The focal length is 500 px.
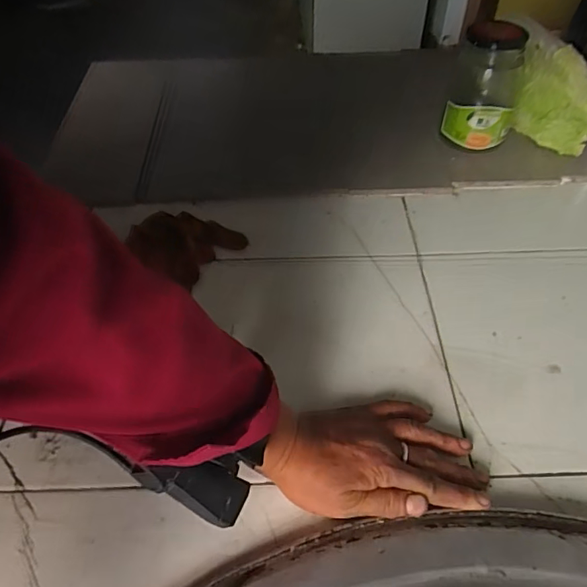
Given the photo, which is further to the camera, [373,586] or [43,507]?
[43,507]

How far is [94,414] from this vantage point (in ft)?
0.891

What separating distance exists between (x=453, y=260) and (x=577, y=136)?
24.9 cm

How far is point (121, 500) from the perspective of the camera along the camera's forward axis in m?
0.394

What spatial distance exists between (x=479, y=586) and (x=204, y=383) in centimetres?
22.9

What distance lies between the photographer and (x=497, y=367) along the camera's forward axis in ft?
1.544

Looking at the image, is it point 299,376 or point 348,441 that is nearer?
point 348,441

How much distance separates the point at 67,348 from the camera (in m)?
0.239

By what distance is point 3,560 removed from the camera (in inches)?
14.49

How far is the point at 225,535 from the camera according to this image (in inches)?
14.84

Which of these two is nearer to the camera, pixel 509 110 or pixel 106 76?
pixel 509 110

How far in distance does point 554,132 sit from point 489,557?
52.6cm

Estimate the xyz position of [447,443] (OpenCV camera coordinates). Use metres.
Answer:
(0.125, 0.121, 0.408)

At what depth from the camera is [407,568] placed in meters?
0.346

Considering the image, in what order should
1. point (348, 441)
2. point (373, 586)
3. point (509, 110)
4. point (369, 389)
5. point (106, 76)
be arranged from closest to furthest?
1. point (373, 586)
2. point (348, 441)
3. point (369, 389)
4. point (509, 110)
5. point (106, 76)

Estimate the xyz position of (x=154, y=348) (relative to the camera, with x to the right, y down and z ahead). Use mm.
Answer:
(-76, 30, 273)

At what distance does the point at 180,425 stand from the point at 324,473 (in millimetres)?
120

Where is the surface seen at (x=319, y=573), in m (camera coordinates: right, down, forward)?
(0.018, 0.193, 0.346)

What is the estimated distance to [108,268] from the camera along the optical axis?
0.249m

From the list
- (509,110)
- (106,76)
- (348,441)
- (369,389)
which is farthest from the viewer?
(106,76)

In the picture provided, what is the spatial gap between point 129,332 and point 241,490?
0.151 meters

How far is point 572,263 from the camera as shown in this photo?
1.814 feet

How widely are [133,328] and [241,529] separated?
204 mm
